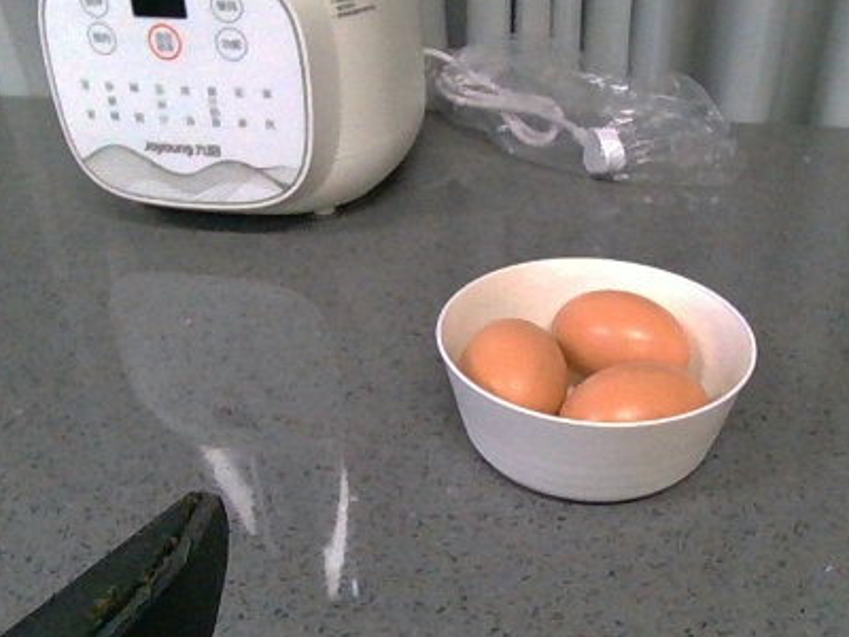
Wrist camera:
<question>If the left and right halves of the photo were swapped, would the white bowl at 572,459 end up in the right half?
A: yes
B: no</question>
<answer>B</answer>
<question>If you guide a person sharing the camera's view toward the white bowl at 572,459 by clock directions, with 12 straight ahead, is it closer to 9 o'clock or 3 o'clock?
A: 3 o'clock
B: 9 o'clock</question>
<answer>A</answer>
